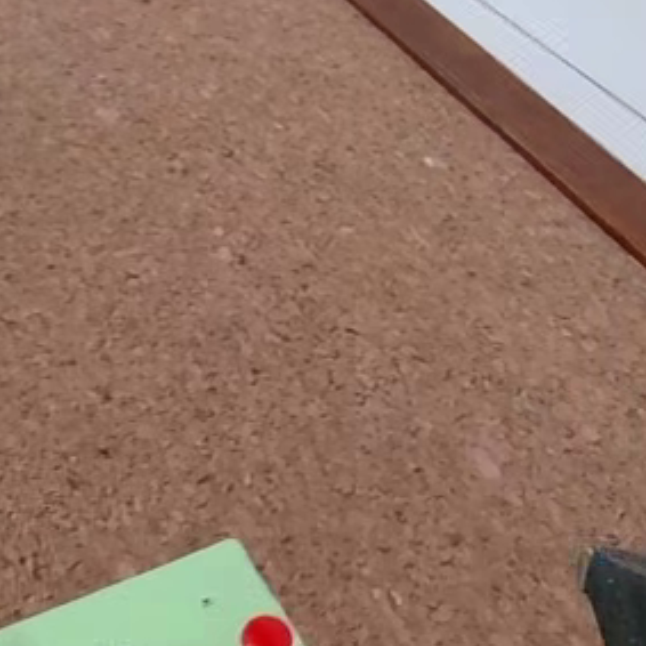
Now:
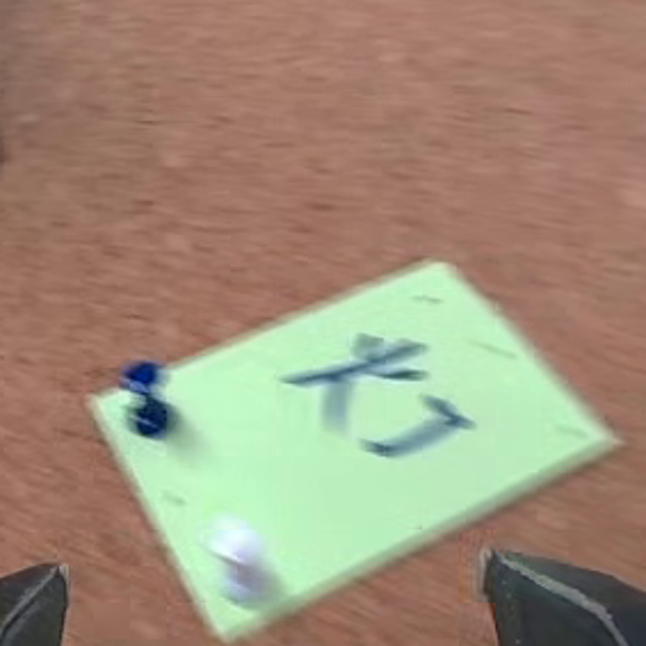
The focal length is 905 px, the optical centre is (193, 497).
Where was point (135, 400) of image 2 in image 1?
out of view
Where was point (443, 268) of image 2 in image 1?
[235, 548]
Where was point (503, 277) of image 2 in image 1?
[304, 565]
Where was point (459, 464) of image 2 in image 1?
out of view
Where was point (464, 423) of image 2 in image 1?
out of view
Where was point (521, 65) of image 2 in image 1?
[369, 272]
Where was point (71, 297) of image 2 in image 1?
out of view
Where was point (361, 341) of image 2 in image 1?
out of view
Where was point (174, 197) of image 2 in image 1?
out of view
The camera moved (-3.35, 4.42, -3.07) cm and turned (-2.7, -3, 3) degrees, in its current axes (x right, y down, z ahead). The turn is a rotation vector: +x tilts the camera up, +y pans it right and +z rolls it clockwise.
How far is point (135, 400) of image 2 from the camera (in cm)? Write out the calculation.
In image 1: out of view, so can't triangulate
Estimated depth ~ 15.6 cm
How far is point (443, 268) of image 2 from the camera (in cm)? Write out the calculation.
In image 1: (235, 548)
Lens distortion: small
Corrected for the turn = (235, 548) rotated by (2.7, 3, -3) degrees = (284, 502)
Shift in y = 502 - 268 = 234 px
Pixels from centre = 502 - 497 = 5 px
Depth = (focal length * move down - pixels from centre * move ahead) / shift = (905 * 4.42 - 5 * (-3.07)) / 234 = (4000.1 - (-15.35)) / 234 = 4015.45 / 234 = 17.2 cm
